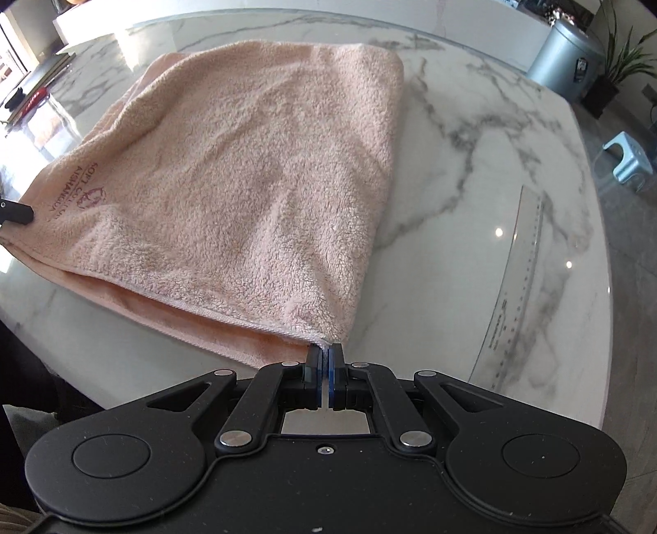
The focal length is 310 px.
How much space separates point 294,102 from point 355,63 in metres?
0.09

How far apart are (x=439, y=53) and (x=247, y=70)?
0.27 metres

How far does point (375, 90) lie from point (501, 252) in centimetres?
18.8

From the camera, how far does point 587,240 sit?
0.25 meters

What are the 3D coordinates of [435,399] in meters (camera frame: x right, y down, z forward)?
(0.029, 0.032, 0.074)

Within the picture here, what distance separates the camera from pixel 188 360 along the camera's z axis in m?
0.20

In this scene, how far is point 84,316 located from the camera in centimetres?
20.8

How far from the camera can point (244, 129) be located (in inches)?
9.51

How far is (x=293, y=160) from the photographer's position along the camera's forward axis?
232 mm

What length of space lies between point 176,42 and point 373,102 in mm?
363

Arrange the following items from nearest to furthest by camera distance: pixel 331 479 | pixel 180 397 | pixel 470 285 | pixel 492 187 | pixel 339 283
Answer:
1. pixel 331 479
2. pixel 180 397
3. pixel 339 283
4. pixel 470 285
5. pixel 492 187

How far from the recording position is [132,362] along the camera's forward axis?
0.20 m

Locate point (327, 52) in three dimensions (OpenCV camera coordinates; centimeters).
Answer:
(0.0, -25.2, 27.8)

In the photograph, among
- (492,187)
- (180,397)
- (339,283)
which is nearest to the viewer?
(180,397)

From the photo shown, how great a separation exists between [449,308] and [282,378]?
167mm

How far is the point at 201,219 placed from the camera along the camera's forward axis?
0.699ft

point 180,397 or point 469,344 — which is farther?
point 469,344

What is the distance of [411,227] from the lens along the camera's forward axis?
239 millimetres

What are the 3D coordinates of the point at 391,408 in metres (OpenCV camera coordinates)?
(0.016, 0.032, 0.070)

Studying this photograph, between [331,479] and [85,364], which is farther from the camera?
[85,364]

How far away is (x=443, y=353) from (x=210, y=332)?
160 mm

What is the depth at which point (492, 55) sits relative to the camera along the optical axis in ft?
3.21
